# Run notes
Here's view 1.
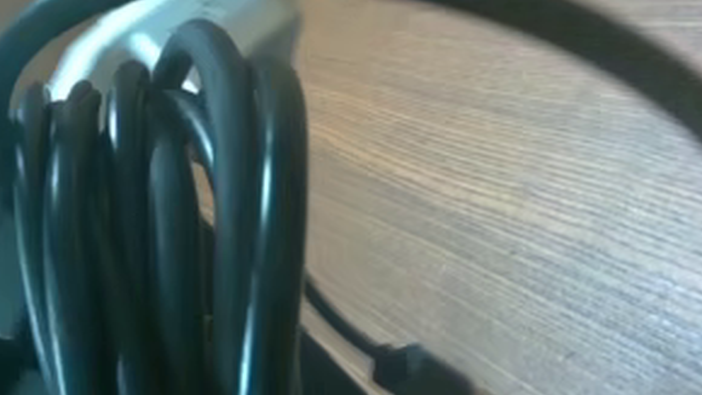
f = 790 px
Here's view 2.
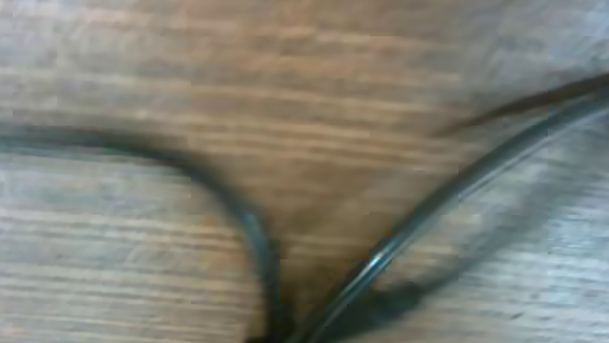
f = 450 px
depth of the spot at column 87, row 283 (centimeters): 8.3
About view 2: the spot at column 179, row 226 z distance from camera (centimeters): 7.7
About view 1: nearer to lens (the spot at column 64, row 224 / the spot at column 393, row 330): spot at column 64, row 224
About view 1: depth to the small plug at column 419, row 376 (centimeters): 31.6
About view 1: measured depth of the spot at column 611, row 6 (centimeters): 36.4
